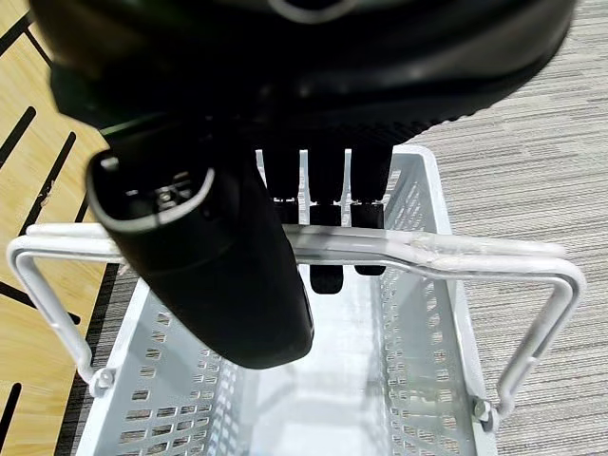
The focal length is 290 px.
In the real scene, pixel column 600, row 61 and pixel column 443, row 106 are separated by 60.5 inches, point to point.
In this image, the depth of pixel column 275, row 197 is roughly 4.5 inches.
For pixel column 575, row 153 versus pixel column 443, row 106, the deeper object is pixel column 575, row 153.
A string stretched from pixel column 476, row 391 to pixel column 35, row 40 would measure 34.5 inches.
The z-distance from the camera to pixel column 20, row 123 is 19.4 inches.
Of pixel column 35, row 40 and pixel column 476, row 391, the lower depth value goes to pixel column 476, row 391.
